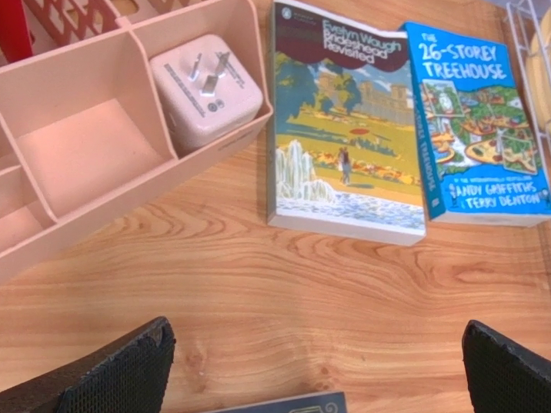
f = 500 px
Q: Which would you need a smaller bag to carry, the blue book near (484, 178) or the white adapter? Answer in JSON.
A: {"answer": "the white adapter"}
Q: To tow the blue book toward the nearer side edge of the picture, do you pull it left? Answer in JSON.
A: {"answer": "no"}
Q: In the camera's view, which way would the white adapter need to slide to line up with the blue book: right or left? Answer in JSON.
A: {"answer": "right"}
Q: If the picture loses rows of pixels from its bottom, does the white adapter outlast the blue book? Answer in JSON.
A: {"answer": "yes"}
